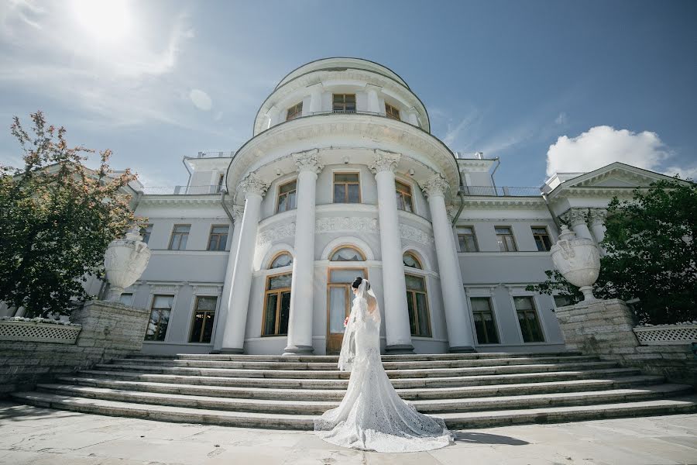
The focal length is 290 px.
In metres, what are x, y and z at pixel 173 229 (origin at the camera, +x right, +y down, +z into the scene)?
(-10.77, -0.21, 18.02)

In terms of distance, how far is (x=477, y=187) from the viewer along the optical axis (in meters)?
21.4

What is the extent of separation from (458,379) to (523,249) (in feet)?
45.4

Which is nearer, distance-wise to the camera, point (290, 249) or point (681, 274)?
point (681, 274)

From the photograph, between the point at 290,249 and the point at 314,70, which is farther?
the point at 314,70

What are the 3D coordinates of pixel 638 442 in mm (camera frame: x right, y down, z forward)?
(3335, 2418, 3375)

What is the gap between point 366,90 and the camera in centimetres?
1553

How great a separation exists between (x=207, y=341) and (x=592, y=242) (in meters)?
16.4

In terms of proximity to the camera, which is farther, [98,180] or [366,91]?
[366,91]

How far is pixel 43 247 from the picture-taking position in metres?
9.34

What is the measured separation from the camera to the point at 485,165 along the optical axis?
899 inches

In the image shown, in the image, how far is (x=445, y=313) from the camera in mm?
12070

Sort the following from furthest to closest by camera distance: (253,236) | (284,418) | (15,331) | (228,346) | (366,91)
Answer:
(366,91)
(253,236)
(228,346)
(15,331)
(284,418)

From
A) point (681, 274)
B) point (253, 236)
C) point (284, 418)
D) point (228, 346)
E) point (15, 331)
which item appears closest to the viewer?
point (284, 418)

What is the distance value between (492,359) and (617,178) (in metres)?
17.9

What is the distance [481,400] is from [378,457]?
2942mm

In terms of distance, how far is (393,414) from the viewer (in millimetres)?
4051

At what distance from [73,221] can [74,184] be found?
60.4 inches

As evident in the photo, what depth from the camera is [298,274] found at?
422 inches

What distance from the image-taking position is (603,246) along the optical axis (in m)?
9.41

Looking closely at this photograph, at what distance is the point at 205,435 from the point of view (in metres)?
3.96

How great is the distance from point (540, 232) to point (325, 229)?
14.2 m

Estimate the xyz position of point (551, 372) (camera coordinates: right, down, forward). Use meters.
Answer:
(4.64, 3.19, 6.70)
